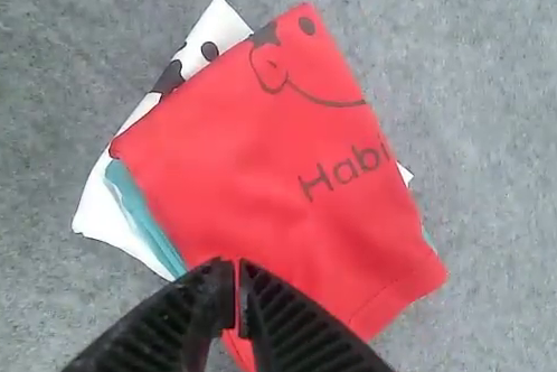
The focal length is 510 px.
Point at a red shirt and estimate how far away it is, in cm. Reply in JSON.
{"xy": [263, 164], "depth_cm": 26.6}
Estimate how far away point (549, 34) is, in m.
0.399
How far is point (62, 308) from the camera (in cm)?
27.9
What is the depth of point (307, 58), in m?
0.275
